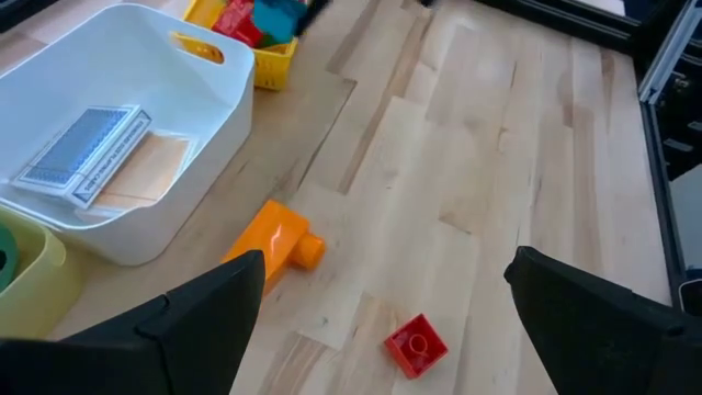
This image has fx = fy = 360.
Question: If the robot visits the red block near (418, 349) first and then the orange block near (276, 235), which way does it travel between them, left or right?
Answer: left

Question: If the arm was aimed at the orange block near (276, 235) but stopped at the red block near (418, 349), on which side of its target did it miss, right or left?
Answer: right

